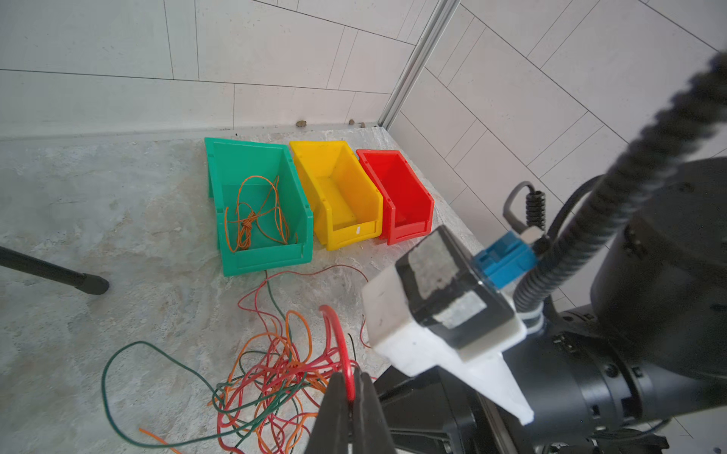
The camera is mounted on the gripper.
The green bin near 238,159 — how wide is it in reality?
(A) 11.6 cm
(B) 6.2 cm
(A)
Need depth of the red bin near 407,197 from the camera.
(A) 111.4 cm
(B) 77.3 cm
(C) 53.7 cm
(C)
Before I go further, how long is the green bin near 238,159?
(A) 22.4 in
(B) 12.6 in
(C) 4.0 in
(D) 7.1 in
(D)
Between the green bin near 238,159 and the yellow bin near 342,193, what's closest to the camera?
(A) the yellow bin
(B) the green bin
(B)
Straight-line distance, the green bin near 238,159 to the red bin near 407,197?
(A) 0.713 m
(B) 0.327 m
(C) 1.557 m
(B)
